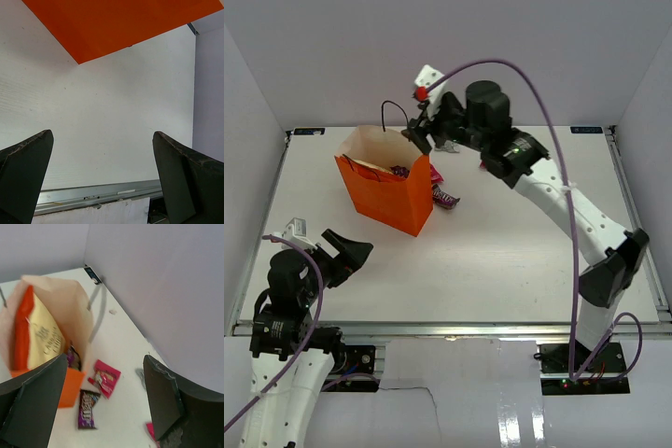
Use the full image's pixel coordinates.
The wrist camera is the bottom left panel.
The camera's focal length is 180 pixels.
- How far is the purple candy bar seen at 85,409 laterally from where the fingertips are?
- 64 millimeters left
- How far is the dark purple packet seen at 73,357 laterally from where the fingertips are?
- 85 millimeters left
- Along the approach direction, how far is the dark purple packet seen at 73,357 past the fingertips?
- 152 millimeters
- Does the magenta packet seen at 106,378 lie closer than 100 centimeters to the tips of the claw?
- yep
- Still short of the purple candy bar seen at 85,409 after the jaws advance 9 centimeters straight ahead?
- nope
